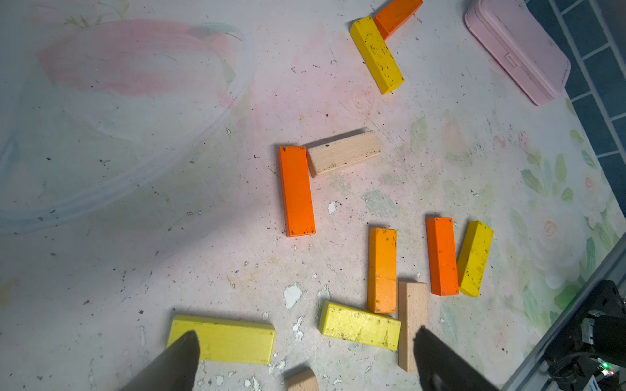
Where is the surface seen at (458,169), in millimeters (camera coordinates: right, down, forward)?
(213, -49, 308)

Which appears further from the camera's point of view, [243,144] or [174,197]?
[243,144]

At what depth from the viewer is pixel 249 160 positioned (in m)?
0.23

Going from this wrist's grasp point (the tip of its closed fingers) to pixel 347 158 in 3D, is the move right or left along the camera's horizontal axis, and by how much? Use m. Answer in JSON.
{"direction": "right", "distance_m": 0.045}

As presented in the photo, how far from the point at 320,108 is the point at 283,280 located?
18.7 centimetres

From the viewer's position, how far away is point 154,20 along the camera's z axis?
0.22 meters

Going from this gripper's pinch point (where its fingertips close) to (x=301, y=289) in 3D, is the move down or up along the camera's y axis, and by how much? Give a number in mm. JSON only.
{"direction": "down", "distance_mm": 31}

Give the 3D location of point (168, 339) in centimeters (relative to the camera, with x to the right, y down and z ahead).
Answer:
(-11.5, 10.3, 18.3)

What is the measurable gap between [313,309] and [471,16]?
0.45m

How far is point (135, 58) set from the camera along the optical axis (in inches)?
8.33

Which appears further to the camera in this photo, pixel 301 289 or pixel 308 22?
pixel 308 22

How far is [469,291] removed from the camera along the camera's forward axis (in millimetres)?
273

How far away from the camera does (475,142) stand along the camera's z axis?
323 mm

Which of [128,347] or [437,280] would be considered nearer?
[128,347]

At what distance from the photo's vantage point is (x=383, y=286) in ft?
0.79

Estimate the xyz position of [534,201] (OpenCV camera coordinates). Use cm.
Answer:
(35.8, -0.8, 34.6)

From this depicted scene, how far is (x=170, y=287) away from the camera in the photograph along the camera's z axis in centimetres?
19.8

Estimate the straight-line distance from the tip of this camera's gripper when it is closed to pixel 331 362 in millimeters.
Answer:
170

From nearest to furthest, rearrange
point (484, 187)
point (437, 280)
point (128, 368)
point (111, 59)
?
point (128, 368)
point (111, 59)
point (437, 280)
point (484, 187)

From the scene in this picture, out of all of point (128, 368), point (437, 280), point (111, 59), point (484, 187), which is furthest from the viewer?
point (484, 187)

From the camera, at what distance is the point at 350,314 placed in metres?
0.23

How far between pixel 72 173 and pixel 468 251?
1.406ft

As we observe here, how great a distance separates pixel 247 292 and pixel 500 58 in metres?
0.49

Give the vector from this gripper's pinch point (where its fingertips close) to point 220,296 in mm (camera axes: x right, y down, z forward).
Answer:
(-82, 29, 113)

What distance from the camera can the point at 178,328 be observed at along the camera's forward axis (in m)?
0.18

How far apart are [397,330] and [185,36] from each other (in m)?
0.37

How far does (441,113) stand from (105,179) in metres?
0.40
